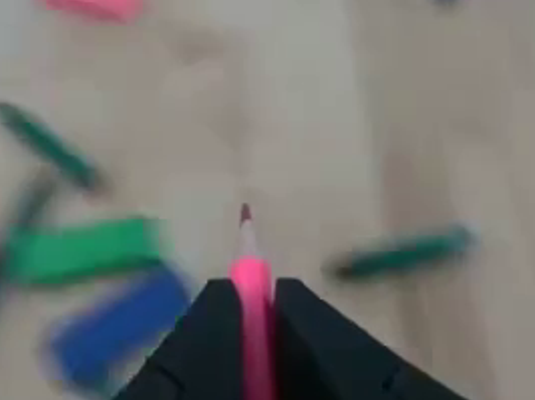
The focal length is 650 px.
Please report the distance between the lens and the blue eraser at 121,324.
The blue eraser at 121,324 sits about 21cm away.
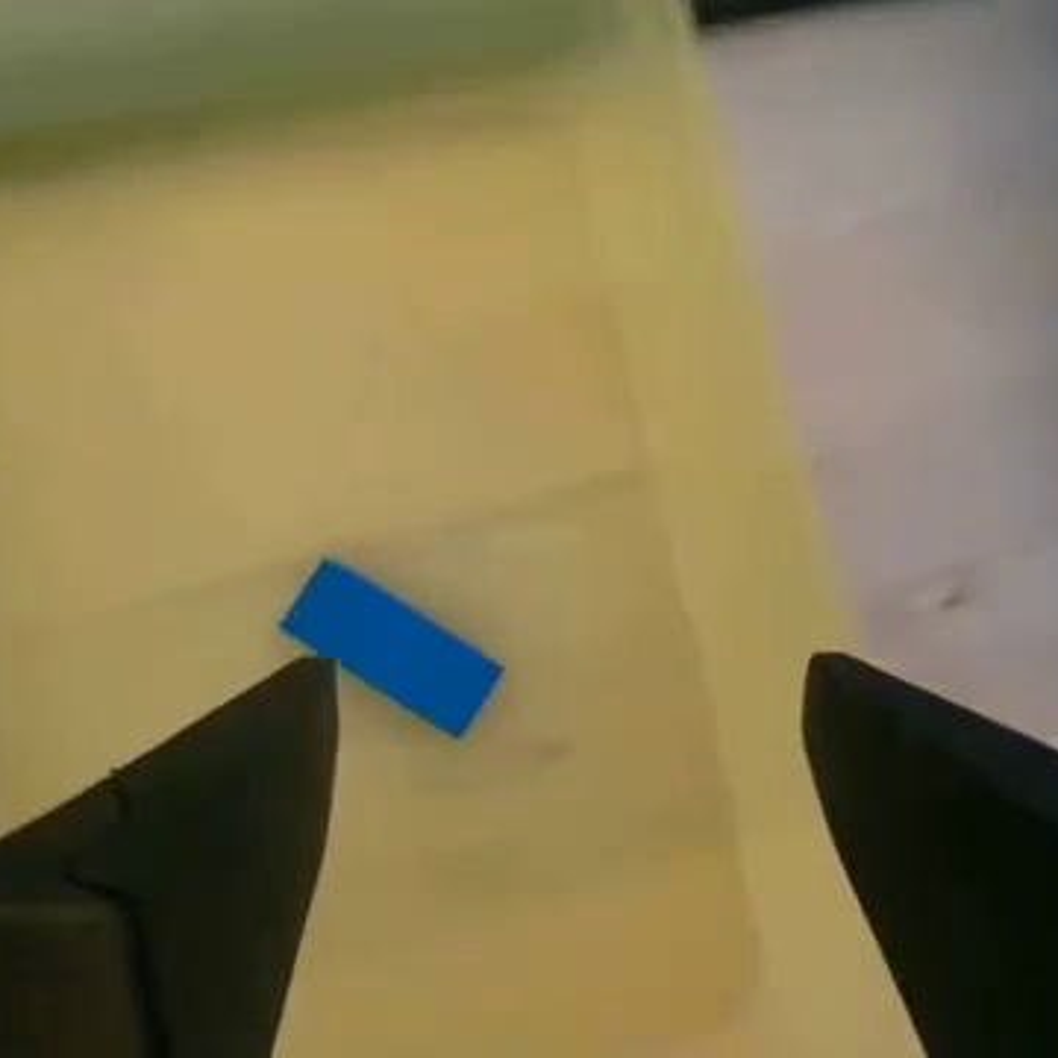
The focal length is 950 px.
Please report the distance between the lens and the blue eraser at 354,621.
The blue eraser at 354,621 sits about 22cm away.
